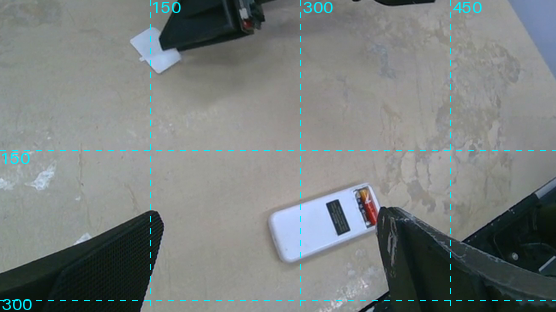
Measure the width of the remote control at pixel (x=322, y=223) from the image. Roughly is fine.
5 centimeters
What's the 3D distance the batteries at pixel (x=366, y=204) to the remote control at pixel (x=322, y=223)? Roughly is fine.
6 centimeters
